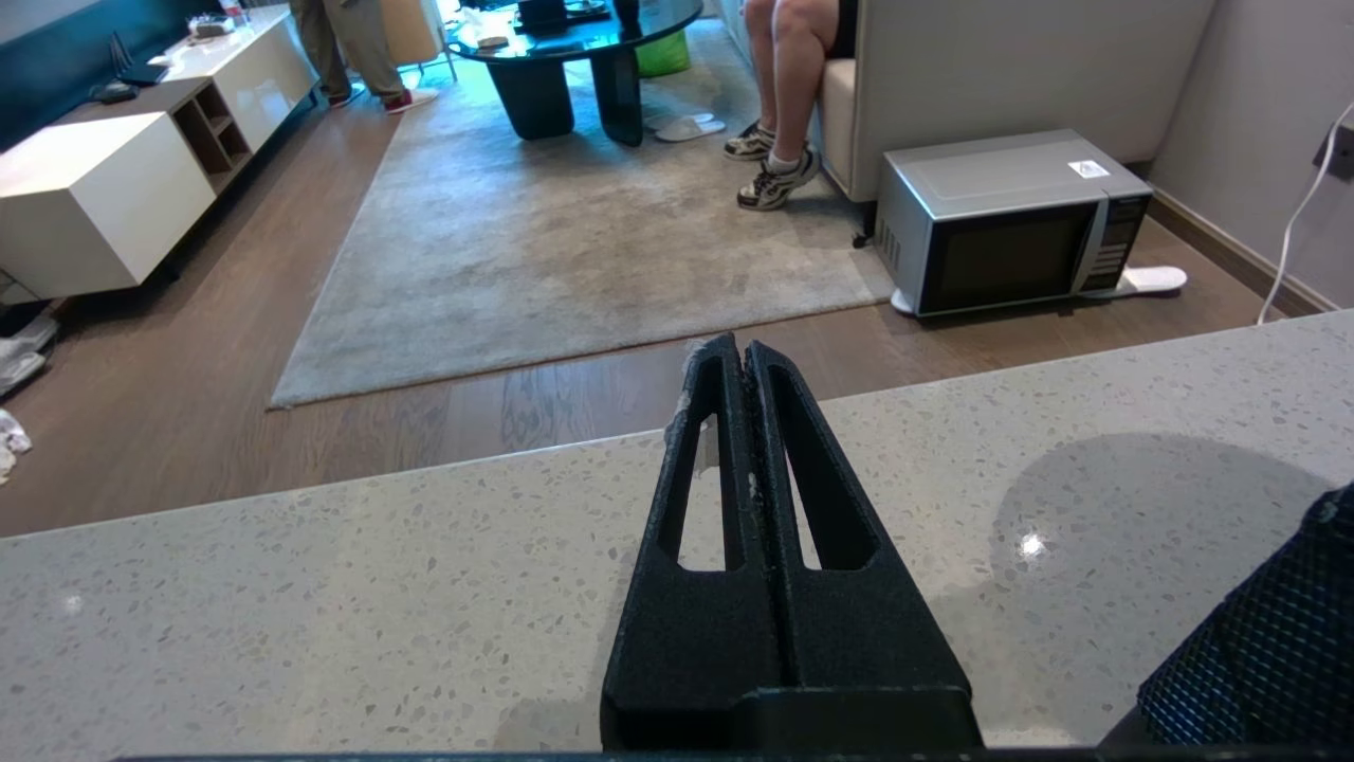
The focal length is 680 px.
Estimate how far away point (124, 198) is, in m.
2.011
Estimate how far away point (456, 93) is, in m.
3.374
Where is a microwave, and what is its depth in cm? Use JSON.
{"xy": [1012, 213], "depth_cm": 145.4}
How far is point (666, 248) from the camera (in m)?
2.049
